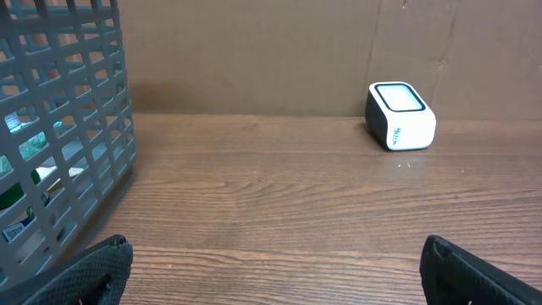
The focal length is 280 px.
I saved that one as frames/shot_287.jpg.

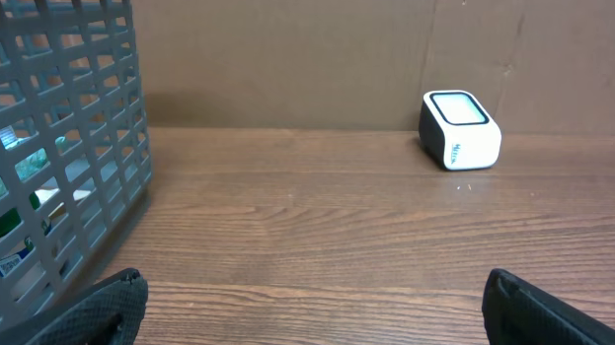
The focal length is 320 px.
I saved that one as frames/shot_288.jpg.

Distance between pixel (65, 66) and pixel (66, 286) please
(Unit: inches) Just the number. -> 7
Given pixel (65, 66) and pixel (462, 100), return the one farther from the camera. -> pixel (462, 100)
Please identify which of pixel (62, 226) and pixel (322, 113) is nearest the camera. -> pixel (62, 226)
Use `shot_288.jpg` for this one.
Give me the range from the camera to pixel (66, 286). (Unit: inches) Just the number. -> 10
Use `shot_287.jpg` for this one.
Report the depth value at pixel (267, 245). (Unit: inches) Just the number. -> 12
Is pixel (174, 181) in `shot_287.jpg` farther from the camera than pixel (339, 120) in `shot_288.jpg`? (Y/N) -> N.
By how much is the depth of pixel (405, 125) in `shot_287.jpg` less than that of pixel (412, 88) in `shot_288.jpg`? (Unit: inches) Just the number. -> 5
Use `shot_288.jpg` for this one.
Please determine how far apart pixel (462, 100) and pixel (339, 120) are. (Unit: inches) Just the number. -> 9
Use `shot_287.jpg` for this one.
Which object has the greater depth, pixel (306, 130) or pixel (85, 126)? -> pixel (306, 130)
